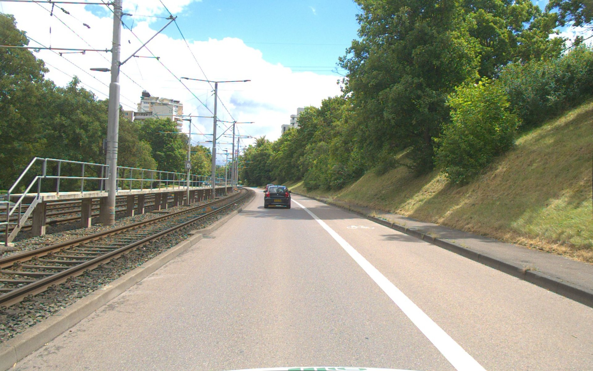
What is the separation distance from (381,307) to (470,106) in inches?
690

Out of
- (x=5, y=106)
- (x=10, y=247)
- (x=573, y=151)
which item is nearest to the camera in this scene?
(x=10, y=247)

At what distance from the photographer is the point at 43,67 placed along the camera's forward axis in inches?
1750

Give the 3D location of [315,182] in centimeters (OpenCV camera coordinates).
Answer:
(191, 6, 6911)

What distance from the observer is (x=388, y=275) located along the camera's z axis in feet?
28.2

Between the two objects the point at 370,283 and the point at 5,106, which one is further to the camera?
the point at 5,106

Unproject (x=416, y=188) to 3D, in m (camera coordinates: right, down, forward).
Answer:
(6.43, 0.29, 27.82)

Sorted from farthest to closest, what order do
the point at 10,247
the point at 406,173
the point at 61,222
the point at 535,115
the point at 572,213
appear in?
the point at 406,173 > the point at 535,115 > the point at 61,222 > the point at 572,213 > the point at 10,247

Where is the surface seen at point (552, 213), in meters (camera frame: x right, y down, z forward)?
(6.16, 0.72, 12.22)

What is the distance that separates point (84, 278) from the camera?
326 inches

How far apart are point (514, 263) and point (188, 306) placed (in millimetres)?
5918

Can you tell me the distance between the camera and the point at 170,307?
6.15 m

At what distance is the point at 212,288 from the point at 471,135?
16306 mm

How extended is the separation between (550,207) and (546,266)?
15.5 ft

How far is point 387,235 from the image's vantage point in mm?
15717

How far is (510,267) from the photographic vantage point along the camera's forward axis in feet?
29.5

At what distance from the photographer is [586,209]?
11.1 meters

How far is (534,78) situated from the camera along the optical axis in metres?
26.8

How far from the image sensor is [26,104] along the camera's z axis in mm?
42759

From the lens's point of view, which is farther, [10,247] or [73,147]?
[73,147]

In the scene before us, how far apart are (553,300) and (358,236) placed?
28.5ft

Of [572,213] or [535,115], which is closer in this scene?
[572,213]

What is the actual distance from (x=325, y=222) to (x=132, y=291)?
547 inches
